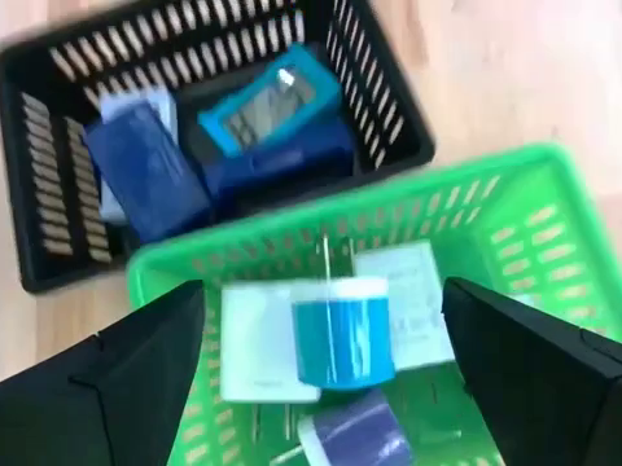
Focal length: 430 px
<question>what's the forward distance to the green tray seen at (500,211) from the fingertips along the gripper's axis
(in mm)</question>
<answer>approx. 63 millimetres</answer>
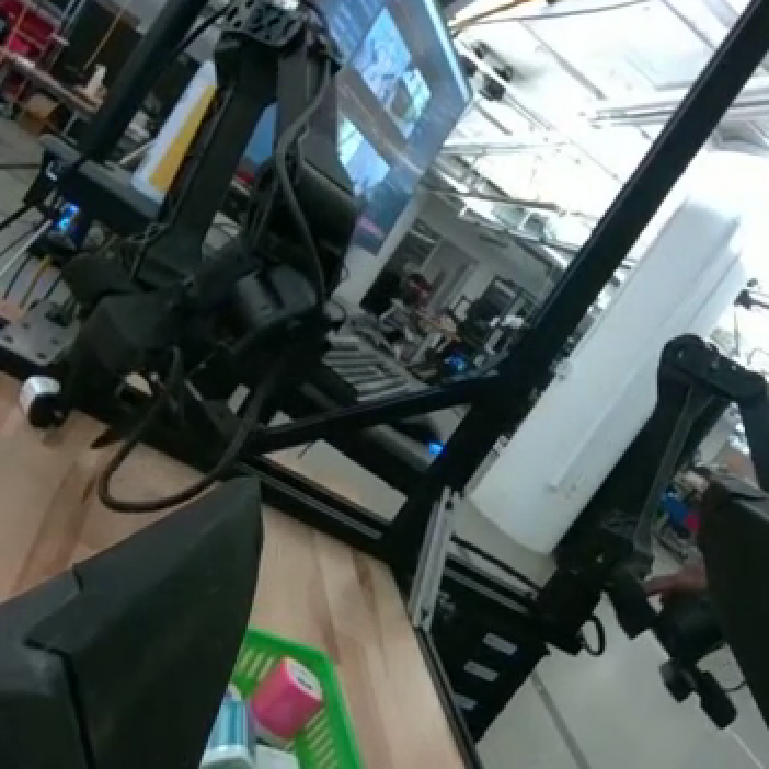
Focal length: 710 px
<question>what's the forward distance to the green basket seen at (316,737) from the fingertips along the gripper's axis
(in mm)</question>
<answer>approx. 195 millimetres</answer>
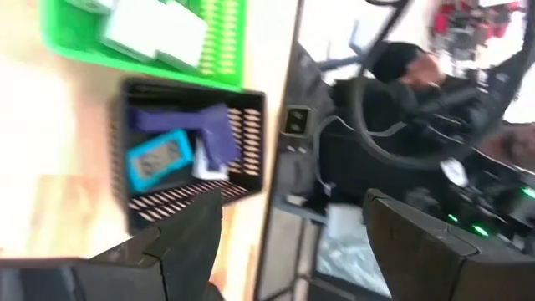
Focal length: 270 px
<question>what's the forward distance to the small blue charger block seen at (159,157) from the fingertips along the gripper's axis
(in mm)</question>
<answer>approx. 131 millimetres</answer>
